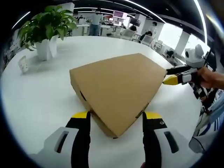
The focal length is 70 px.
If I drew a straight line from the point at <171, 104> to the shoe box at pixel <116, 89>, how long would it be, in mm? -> 294
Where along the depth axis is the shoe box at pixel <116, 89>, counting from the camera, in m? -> 0.128
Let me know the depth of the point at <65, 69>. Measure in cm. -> 26.0
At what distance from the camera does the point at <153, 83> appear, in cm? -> 16.4
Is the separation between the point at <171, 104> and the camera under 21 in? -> Yes.
